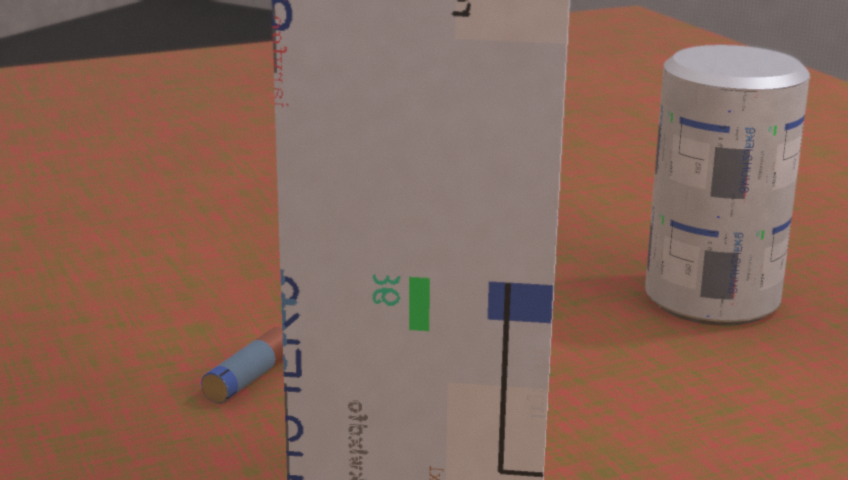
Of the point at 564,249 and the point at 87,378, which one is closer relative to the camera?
the point at 87,378

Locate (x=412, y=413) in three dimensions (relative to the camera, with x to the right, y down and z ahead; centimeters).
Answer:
(-0.3, 5.2, 39.8)

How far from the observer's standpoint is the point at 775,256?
0.622 m

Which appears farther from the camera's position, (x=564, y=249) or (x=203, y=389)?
(x=564, y=249)

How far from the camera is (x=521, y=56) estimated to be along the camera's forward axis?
35.2 centimetres

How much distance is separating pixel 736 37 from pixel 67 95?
2.874m

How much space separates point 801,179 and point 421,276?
505 mm

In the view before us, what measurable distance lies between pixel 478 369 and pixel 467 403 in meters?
0.012

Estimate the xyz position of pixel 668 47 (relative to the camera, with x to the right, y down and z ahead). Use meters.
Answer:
(0.208, -0.164, 1.127)

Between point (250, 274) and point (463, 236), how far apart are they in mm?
323

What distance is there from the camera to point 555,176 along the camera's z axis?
1.194 feet

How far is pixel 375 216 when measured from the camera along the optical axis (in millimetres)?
375

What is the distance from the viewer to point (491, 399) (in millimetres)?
393

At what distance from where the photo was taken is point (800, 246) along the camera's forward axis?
0.724 metres

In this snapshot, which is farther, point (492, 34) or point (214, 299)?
point (214, 299)

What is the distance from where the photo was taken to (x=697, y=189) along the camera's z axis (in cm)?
60.7

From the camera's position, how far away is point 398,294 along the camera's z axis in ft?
1.257

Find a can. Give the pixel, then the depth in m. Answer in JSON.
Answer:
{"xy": [725, 182], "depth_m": 0.600}
